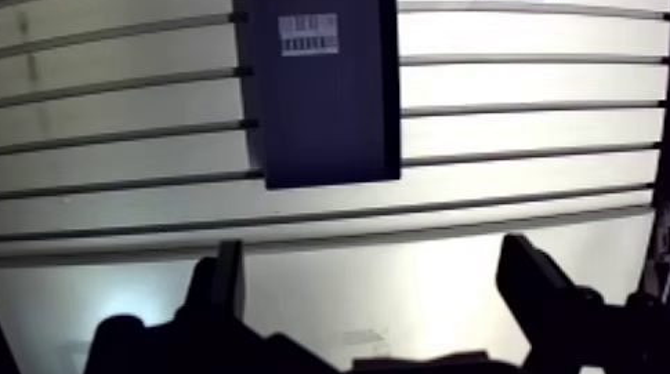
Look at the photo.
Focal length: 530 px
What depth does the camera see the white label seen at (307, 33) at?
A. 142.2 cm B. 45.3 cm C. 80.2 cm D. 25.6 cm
B. 45.3 cm
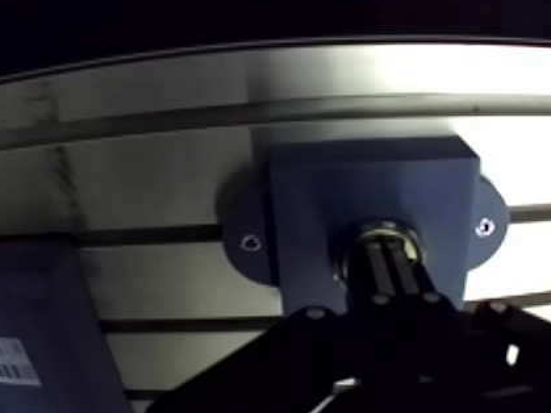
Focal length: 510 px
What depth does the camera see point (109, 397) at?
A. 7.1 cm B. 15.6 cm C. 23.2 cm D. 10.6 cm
C. 23.2 cm
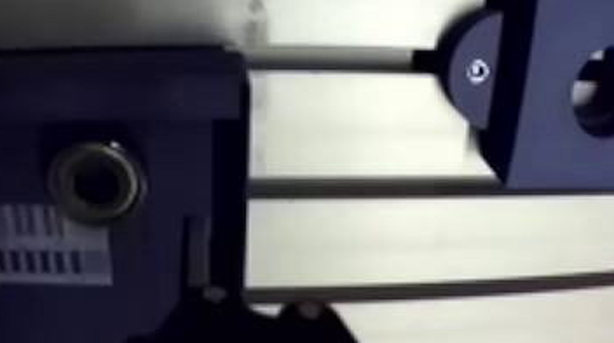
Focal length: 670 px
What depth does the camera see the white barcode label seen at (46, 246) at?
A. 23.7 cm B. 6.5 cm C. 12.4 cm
A. 23.7 cm
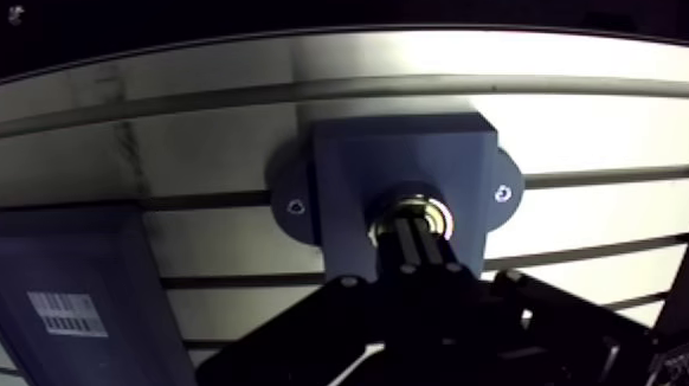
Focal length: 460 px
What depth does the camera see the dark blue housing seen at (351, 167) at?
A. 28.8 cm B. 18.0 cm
B. 18.0 cm
